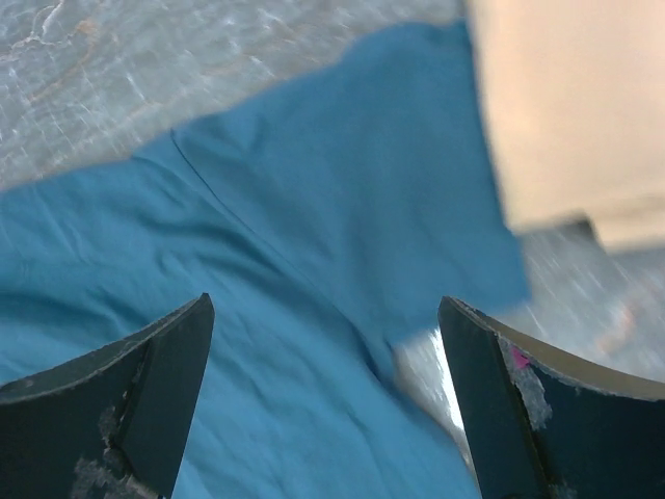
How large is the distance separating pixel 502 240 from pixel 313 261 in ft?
0.387

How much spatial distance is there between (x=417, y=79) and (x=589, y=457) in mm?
233

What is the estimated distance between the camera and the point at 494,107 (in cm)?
22.6

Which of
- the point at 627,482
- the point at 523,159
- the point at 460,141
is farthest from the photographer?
the point at 460,141

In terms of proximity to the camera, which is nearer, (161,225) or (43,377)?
(43,377)

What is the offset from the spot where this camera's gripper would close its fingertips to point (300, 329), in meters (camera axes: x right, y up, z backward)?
(-0.018, -0.031, -0.118)

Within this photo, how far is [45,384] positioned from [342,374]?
20.7 centimetres

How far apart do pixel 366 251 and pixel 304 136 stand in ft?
0.274

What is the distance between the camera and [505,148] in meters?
0.227

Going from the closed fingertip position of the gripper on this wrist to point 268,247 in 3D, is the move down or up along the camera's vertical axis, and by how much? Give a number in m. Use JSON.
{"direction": "up", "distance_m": 0.022}

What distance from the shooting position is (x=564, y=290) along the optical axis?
243 mm

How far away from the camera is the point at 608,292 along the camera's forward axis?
0.786 feet

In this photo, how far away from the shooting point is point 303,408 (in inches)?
10.54

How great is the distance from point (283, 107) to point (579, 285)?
21.4 centimetres

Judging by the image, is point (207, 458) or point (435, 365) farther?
point (207, 458)

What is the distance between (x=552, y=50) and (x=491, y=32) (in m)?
0.034

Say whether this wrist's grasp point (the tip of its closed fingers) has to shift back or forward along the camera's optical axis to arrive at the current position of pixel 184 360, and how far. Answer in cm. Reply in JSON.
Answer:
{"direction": "back", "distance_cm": 2.8}

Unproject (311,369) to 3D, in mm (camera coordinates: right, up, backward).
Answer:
(-13, -78, -266)

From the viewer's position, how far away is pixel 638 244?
0.236m

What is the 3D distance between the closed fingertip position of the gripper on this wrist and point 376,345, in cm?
12.2

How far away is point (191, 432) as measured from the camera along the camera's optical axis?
278 millimetres

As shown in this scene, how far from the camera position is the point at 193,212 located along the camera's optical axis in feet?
0.897

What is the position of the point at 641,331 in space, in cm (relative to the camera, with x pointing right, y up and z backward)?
(18.4, -4.8, -23.8)

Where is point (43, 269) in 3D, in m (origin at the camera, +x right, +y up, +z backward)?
(-0.208, -0.014, -0.290)

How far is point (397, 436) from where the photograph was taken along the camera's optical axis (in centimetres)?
26.0

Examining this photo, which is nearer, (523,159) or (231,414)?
(523,159)

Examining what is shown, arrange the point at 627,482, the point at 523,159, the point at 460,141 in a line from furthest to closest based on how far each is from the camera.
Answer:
1. the point at 460,141
2. the point at 523,159
3. the point at 627,482
